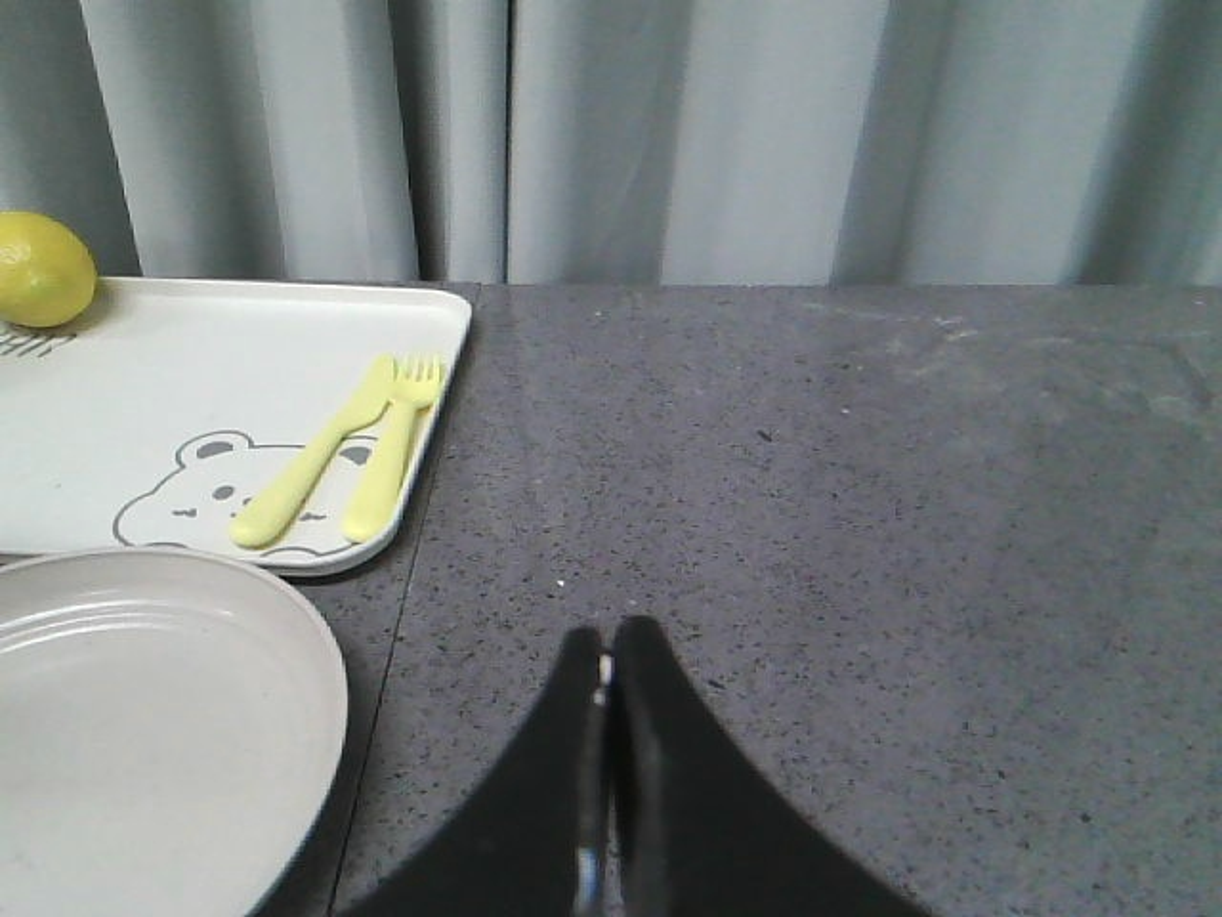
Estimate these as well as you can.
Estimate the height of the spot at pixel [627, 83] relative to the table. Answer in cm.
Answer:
approximately 12.5 cm
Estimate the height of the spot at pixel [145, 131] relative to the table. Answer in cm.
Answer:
approximately 9.7 cm
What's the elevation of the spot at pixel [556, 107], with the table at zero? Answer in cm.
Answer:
approximately 11.6 cm
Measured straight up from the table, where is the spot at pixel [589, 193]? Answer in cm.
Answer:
approximately 5.7 cm
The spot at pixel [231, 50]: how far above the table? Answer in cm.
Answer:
approximately 14.0 cm
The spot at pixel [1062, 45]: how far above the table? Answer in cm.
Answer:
approximately 15.3 cm
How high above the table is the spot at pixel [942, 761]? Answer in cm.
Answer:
approximately 0.0 cm
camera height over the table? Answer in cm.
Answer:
approximately 27.0 cm
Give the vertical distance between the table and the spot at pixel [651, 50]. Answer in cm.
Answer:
approximately 14.5 cm
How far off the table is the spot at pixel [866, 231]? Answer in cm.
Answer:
approximately 3.0 cm
